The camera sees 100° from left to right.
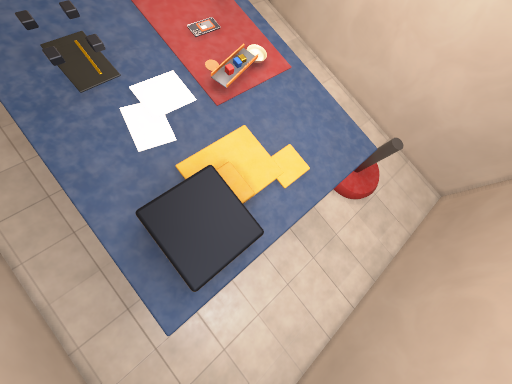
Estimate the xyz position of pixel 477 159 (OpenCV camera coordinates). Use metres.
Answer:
(1.886, -0.277, 1.830)

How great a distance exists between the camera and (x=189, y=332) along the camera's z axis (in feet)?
4.558

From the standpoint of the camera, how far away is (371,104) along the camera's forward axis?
2247mm

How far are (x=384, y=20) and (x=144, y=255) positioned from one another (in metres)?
2.415

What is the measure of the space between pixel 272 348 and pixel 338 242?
3.074 feet

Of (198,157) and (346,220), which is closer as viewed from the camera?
(198,157)

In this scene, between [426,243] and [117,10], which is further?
[426,243]

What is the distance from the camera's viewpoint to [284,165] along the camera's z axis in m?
1.013

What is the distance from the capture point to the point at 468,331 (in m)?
1.021

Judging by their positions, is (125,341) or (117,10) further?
(125,341)

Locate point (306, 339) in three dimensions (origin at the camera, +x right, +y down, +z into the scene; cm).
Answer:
(36.3, 105.9, 154.4)

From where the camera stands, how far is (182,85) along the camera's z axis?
101.5 centimetres

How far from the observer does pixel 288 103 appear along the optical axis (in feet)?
3.735

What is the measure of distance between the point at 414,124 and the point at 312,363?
2220 mm

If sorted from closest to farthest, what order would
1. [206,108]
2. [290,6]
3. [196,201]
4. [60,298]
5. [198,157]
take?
1. [196,201]
2. [198,157]
3. [206,108]
4. [60,298]
5. [290,6]

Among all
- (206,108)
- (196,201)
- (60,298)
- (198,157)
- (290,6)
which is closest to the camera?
(196,201)

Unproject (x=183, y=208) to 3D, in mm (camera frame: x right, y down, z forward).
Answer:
(-238, 54, 706)

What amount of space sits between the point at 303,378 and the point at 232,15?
2.307 meters

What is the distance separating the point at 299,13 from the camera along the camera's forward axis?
7.469 feet

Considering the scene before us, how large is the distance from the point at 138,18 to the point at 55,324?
1738 millimetres

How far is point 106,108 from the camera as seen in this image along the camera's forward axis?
901 mm

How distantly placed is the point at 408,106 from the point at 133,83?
2.243 m

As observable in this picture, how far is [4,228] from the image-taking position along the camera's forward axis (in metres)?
1.315
